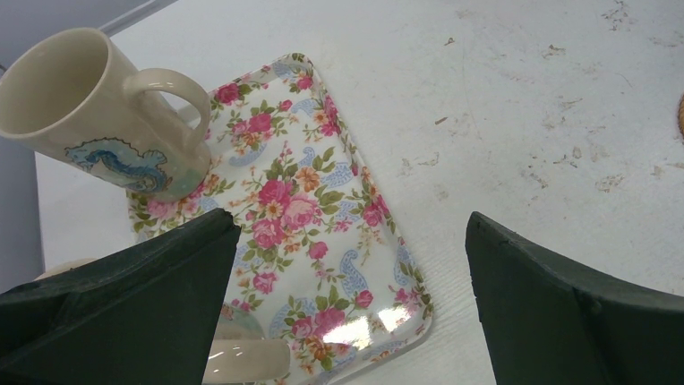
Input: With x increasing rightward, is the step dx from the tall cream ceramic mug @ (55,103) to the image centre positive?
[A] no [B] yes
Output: B
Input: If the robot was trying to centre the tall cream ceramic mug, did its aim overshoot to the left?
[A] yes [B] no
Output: B
